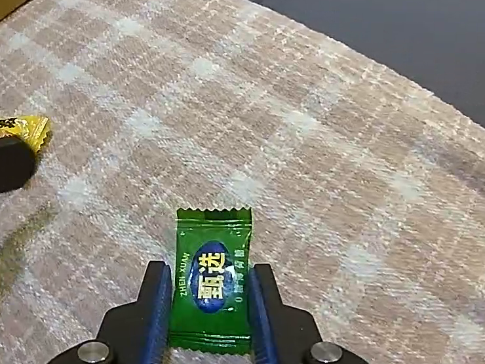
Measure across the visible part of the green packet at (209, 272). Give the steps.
Physical size ≈ 4.6 cm
Edge pixels: (209, 351), (210, 209)
Apparent size = √((210 − 209)² + (351 − 209)²) = 142 px
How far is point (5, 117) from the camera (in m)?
0.17
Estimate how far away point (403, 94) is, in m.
0.17
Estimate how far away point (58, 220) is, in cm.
14.0
